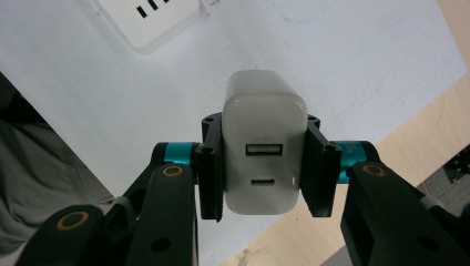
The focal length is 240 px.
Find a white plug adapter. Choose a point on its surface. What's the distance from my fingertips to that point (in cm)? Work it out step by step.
Where the fingertips would meet: pixel (253, 146), depth ≈ 11.2 cm
White plug adapter: pixel (265, 114), depth ≈ 9.0 cm
Ahead = object depth − fingertip depth = 9.0 − 11.2 = -2.2 cm
Right of the fingertips ≈ 0.3 cm
Down from the fingertips ≈ -1.3 cm
Total distance = √(ahead² + right² + down²) = √((-2.2)² + 0.3² + (-1.3)²) = 2.6 cm
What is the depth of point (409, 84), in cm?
33.9
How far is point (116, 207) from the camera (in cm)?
6.9
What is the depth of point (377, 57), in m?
0.327
